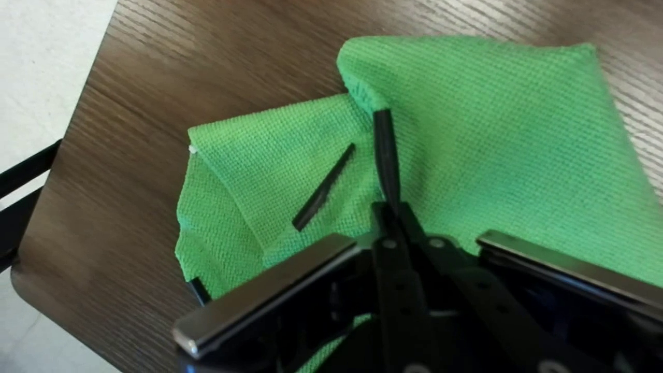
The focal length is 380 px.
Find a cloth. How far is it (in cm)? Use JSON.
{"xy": [521, 167], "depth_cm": 17.0}
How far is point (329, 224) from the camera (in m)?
0.197
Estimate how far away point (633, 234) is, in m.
0.168
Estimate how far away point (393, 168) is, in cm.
15.6
